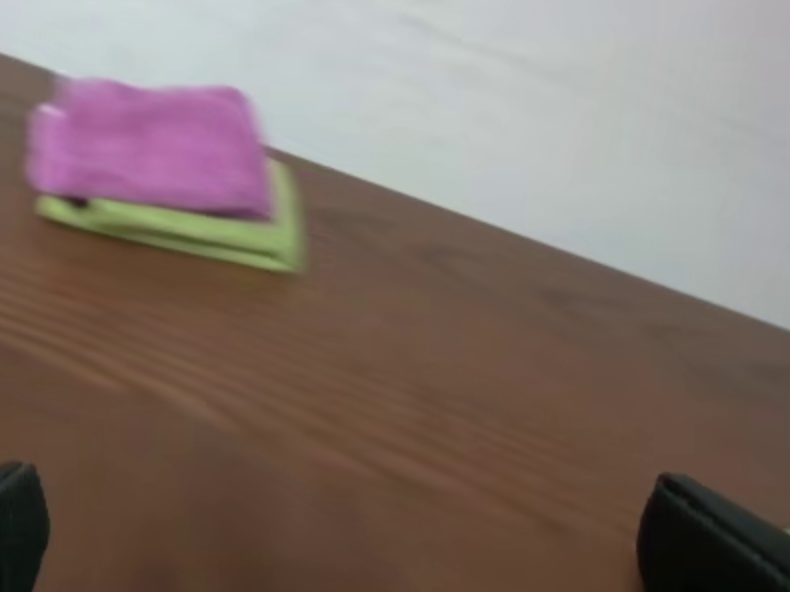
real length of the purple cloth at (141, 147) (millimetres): 154
